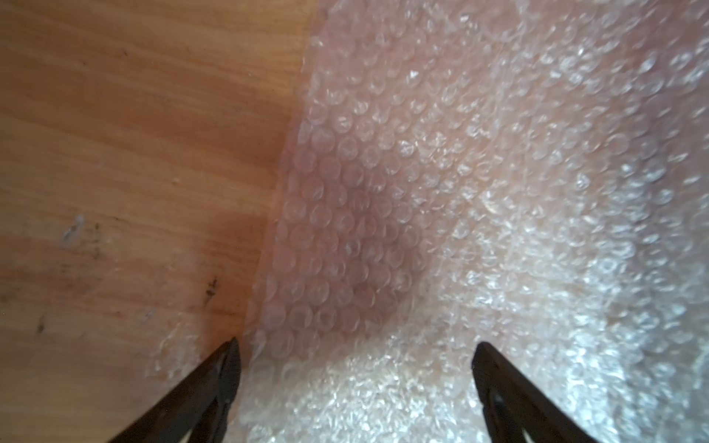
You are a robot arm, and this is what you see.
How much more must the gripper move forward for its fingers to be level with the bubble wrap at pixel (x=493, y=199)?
Approx. 4.1 cm.
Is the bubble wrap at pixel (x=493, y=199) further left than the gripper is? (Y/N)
N
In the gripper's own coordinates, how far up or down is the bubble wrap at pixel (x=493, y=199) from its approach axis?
Up by 4.3 cm.
